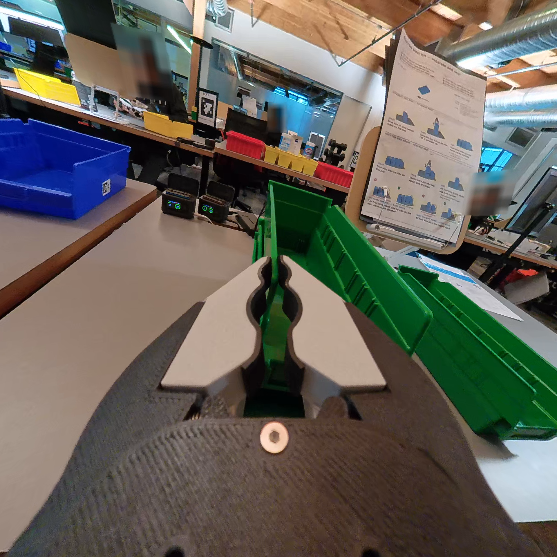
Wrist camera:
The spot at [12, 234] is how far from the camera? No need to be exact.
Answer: 35 cm
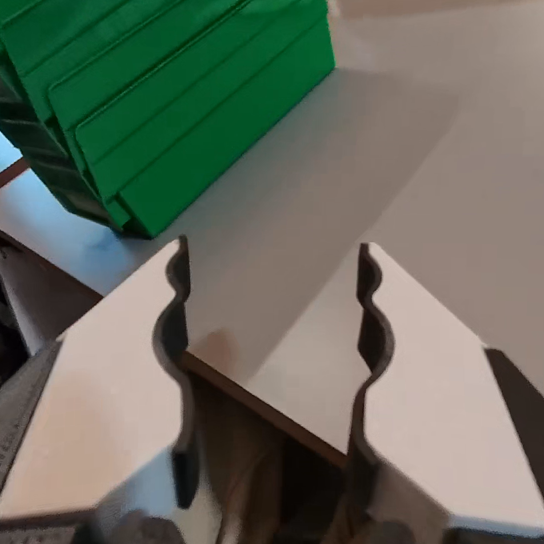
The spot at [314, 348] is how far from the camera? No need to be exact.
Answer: 23 cm
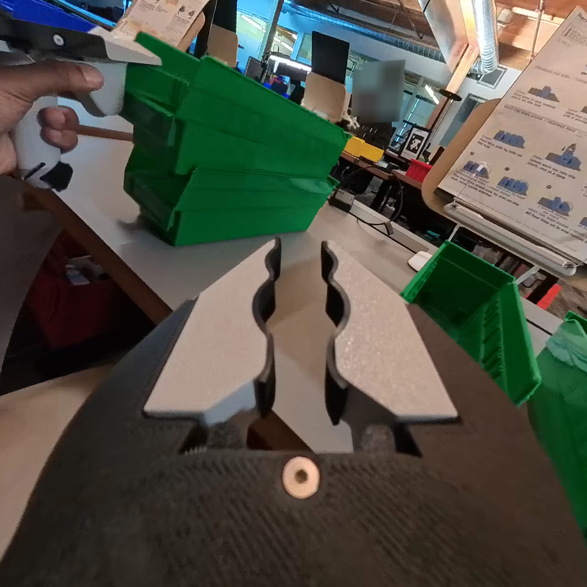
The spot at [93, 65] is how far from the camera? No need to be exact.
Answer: 24 cm
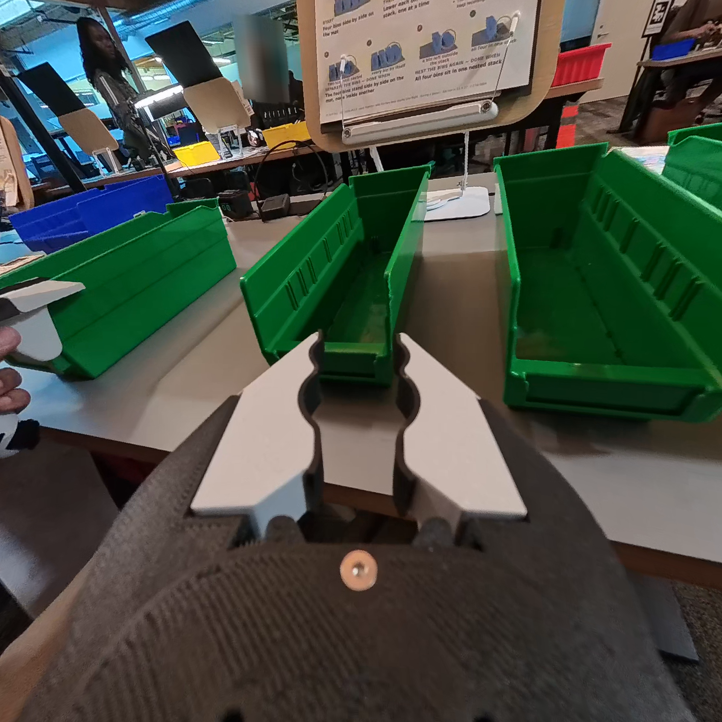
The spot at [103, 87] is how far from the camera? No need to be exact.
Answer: 232 cm
